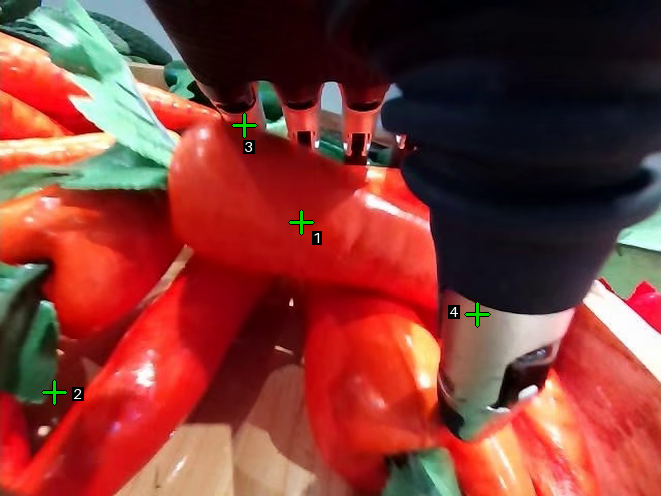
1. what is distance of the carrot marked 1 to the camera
3.2 inches.
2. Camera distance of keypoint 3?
Roughly 3.3 inches.
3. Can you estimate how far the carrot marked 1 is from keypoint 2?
3.3 inches
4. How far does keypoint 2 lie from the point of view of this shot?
Maybe 3.4 inches.
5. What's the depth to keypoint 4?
Keypoint 4 sits about 2.4 inches away.
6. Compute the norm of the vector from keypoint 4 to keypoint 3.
They're about 2.9 inches apart.
